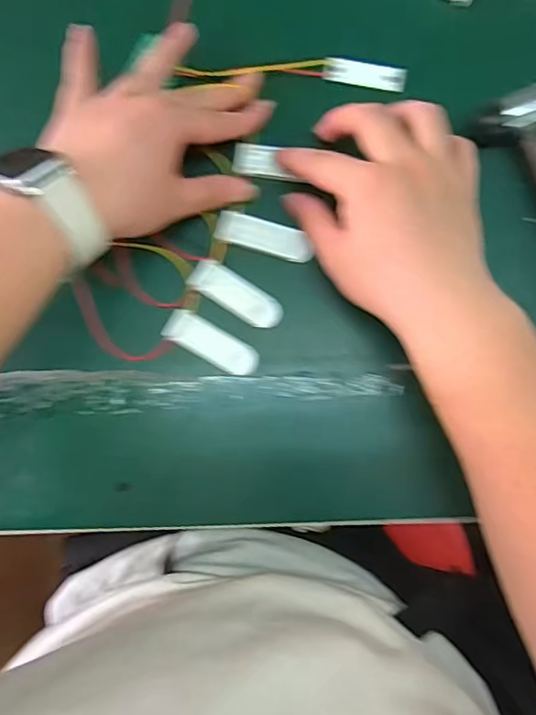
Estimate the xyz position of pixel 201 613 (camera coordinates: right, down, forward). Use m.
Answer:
(-0.038, 0.144, 0.291)

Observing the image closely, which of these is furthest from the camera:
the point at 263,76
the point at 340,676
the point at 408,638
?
the point at 263,76

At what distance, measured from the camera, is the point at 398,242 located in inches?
11.00

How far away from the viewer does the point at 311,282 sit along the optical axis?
1.140 feet

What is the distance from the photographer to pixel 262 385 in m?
0.339

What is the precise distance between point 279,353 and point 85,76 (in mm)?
218

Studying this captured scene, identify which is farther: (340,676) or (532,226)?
(532,226)

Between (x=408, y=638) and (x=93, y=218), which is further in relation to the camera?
(x=408, y=638)

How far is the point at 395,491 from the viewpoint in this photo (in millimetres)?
331

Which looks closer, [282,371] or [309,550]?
[282,371]

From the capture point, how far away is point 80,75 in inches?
13.01

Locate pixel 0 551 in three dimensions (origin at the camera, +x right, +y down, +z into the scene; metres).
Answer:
(-0.338, 0.244, 0.648)

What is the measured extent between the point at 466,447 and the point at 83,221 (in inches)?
9.26

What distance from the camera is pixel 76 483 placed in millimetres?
331

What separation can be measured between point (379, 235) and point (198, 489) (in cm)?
19.3

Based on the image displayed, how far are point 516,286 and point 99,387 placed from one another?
0.286 meters

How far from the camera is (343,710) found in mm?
258

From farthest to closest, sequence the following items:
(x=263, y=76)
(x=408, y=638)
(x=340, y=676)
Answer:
(x=263, y=76)
(x=408, y=638)
(x=340, y=676)

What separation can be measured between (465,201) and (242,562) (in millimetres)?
283

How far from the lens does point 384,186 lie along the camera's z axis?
0.284 meters

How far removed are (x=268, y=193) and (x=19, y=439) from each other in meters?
0.230

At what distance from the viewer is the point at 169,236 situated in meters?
0.346

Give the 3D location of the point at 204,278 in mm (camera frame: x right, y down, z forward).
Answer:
(-41, -52, 338)
